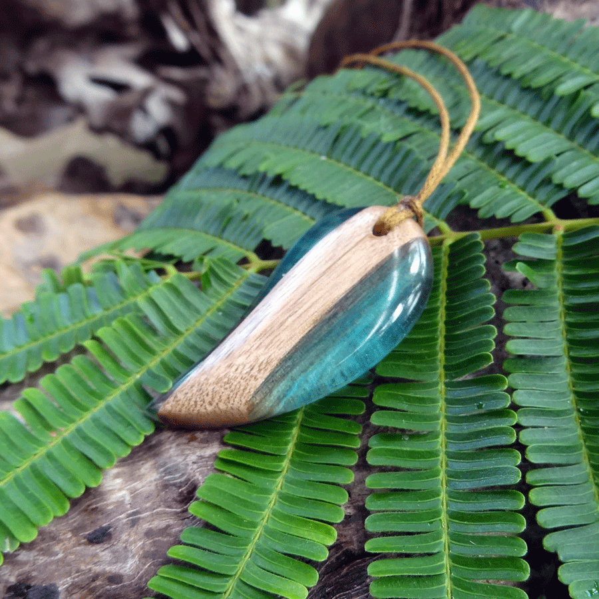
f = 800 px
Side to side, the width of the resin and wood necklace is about one inch.
